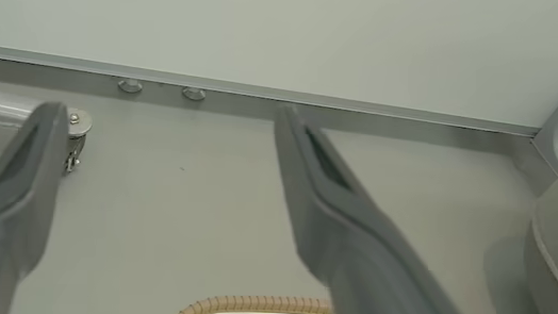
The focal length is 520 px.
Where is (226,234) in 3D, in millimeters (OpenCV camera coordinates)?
(-67, 98, 678)

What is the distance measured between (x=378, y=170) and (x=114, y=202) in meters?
0.416

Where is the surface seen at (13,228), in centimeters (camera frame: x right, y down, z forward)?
(-3.9, 1.1, 7.2)

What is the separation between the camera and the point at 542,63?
0.845 m

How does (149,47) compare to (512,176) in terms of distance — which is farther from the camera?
(512,176)

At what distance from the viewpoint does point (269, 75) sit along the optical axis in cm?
77.5

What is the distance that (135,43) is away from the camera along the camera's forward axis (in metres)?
0.694

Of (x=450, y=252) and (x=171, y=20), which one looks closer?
(x=171, y=20)

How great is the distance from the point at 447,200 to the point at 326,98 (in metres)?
0.236

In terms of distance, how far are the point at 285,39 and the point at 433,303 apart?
2.255 feet

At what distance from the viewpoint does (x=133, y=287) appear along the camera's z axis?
584mm

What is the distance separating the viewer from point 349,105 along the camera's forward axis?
0.845m

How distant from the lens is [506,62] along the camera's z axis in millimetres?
833

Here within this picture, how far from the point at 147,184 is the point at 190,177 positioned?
0.063 metres

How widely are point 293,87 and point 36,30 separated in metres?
0.386

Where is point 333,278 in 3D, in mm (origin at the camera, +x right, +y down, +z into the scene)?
(8, 18, 87)

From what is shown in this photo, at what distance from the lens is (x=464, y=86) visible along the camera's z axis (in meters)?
0.855

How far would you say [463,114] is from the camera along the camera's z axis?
0.896 meters

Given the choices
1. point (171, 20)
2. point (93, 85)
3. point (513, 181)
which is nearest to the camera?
point (171, 20)

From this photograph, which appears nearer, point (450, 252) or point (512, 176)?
point (450, 252)

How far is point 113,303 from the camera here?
562mm

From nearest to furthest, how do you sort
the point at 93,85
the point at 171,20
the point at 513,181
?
the point at 171,20 → the point at 93,85 → the point at 513,181

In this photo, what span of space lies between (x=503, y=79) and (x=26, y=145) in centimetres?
86.3
